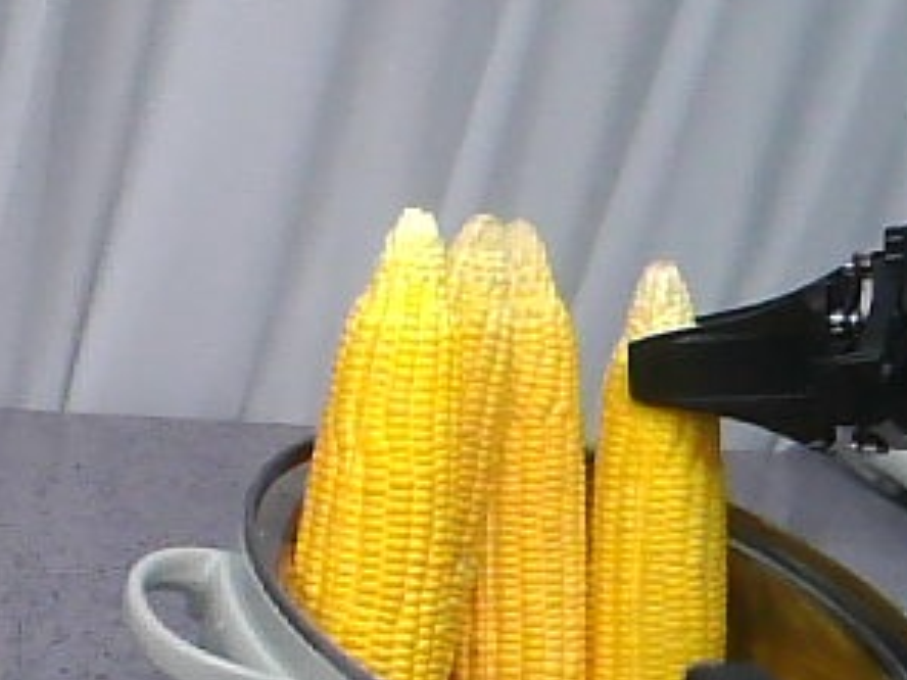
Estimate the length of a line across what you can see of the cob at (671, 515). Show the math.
True size ≈ 4.7 cm
Edges: (594, 514), (726, 517)
Size in pixels = √((726 - 594)² + (517 - 514)²) = 132 px
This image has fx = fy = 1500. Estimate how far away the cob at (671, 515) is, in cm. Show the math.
Depth = focal length × true size / size in pixels = 1500 × 4.7 / 132 = 53.4 cm
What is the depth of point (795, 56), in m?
0.939
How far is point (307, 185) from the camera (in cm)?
83.1
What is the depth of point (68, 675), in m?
0.595
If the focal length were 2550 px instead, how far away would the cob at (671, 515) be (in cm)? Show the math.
Depth = focal length × true size / size in pixels = 2550 × 4.7 / 132 = 90.8 cm
